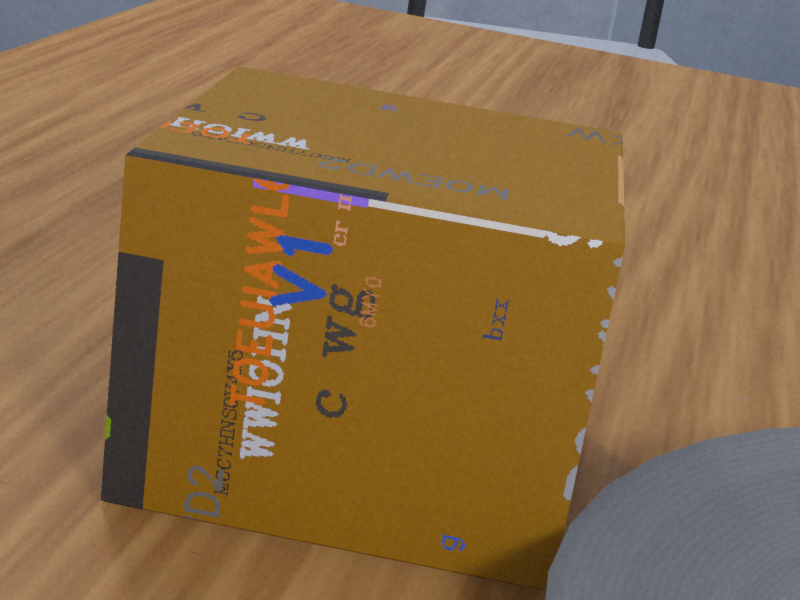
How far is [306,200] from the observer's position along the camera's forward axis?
0.292m

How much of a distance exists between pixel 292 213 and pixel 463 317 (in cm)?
4.2

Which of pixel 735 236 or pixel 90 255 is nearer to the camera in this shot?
pixel 90 255

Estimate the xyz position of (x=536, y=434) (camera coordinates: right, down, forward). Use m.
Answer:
(0.030, 0.029, 0.303)

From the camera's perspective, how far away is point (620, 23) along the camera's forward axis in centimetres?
356.8

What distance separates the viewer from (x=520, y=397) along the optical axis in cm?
30.1

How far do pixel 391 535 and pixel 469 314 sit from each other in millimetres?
57

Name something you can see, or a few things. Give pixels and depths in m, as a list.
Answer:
- box (363, 321): 0.300 m

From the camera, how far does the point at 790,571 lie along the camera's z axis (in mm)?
323

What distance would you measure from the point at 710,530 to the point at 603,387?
0.346 feet

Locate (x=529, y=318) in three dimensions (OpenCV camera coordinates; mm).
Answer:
(27, 4, 294)

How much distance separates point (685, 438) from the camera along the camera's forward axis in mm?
402

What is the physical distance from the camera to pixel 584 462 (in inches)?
14.92

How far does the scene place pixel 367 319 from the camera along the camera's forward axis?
0.299m

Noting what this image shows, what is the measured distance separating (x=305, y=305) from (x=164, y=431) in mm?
46

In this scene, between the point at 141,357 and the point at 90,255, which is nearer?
the point at 141,357

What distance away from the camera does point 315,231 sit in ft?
0.965

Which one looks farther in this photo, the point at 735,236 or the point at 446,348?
the point at 735,236
